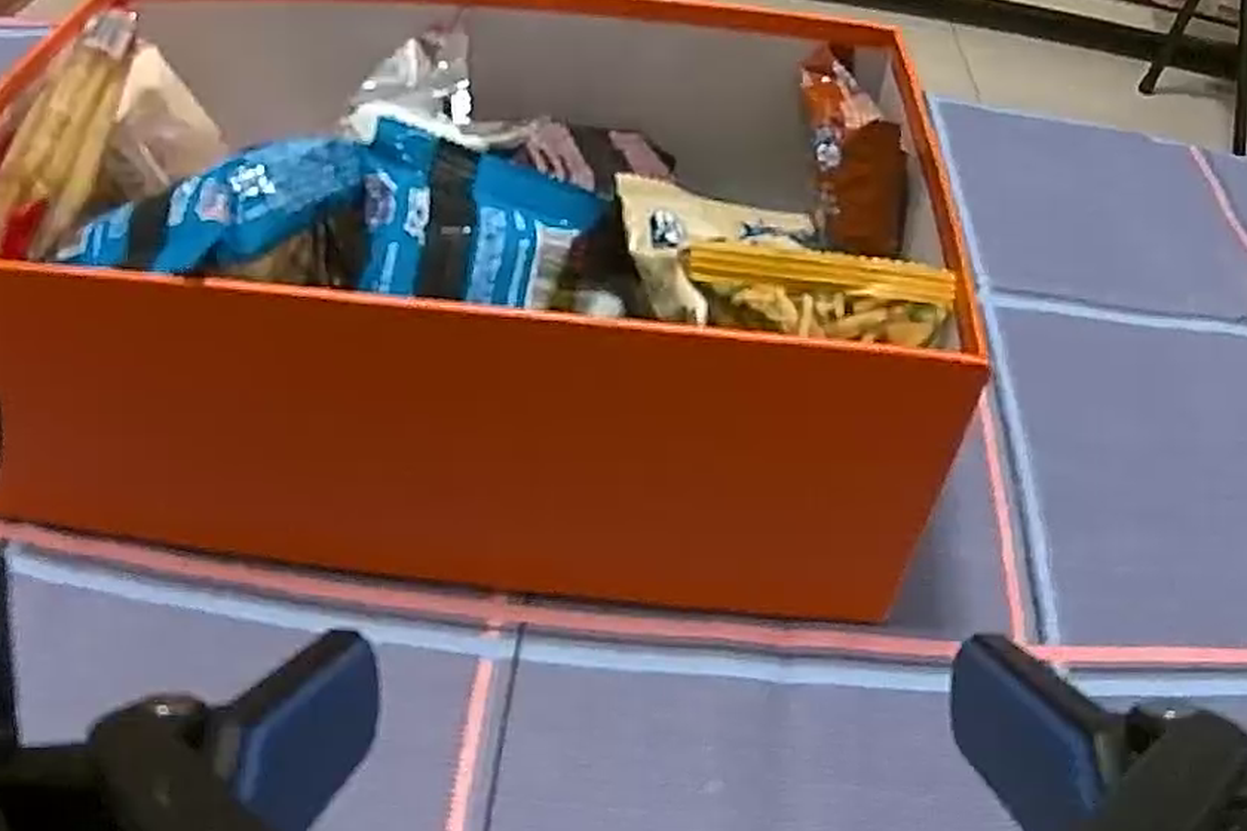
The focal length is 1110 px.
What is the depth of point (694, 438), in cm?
25.4
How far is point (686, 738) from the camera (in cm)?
27.6
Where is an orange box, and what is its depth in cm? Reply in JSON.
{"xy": [489, 448], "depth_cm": 25.9}
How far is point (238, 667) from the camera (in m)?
0.274
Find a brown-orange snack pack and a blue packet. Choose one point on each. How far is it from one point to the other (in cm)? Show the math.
Brown-orange snack pack: pixel (860, 147), depth: about 31.0 cm
Blue packet: pixel (480, 227), depth: about 29.3 cm
Offset across the image: about 10.8 cm
Depth offset = 31.0 - 29.3 = 1.7 cm
Straight-line distance = sqrt(offset across the image^2 + depth offset^2) = sqrt(10.8^2 + 1.7^2) = 10.9 cm
